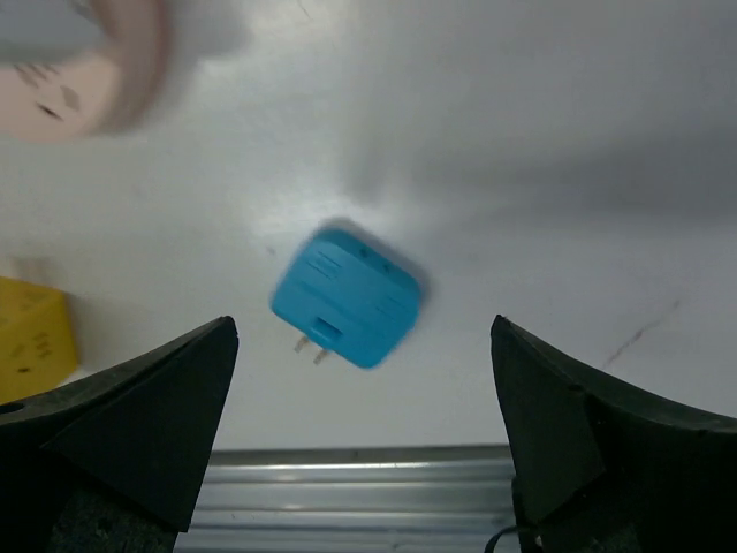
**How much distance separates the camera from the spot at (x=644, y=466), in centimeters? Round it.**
6

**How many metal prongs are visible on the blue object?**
Two prongs

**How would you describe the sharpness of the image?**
Somewhat blurry

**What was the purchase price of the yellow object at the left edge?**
The price of the yellow object cannot be determined from the photo.

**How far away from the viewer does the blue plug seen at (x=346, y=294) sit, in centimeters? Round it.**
21

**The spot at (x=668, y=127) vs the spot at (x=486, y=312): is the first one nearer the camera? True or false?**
True.

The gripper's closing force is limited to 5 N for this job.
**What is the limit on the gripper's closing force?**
5 N

